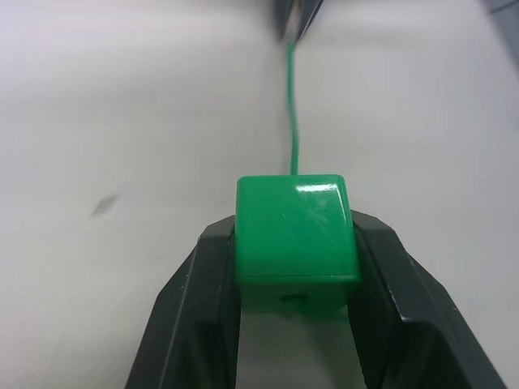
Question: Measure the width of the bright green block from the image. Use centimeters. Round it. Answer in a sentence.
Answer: To grasp the bright green block, the gripper must open about 3 centimetres.

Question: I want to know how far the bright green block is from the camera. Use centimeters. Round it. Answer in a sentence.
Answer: The bright green block lies at roughly 7 centimetres from the camera.

